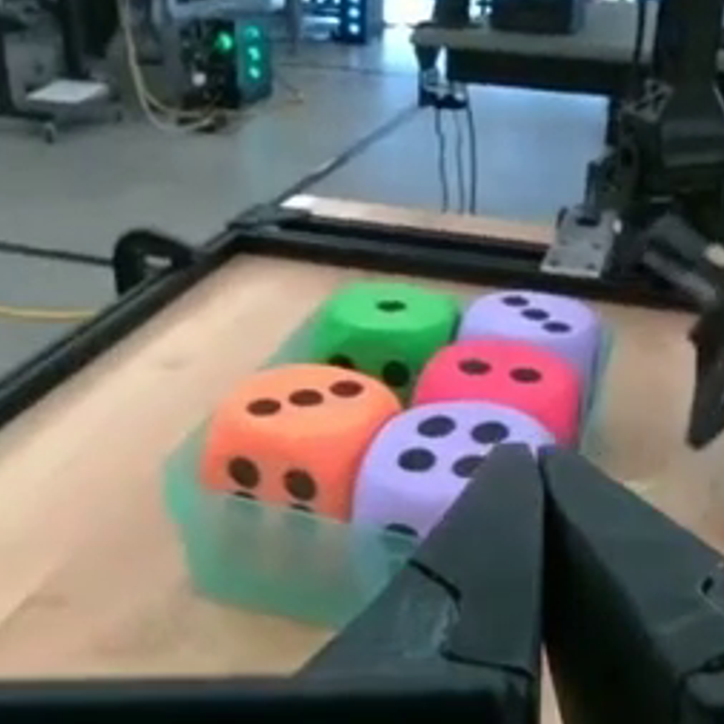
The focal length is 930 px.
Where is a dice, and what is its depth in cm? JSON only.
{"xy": [502, 373], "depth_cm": 48.2}
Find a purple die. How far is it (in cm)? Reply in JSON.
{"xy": [430, 447], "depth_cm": 40.4}
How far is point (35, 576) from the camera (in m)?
0.452
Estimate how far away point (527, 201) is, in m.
3.346
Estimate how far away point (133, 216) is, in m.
3.482
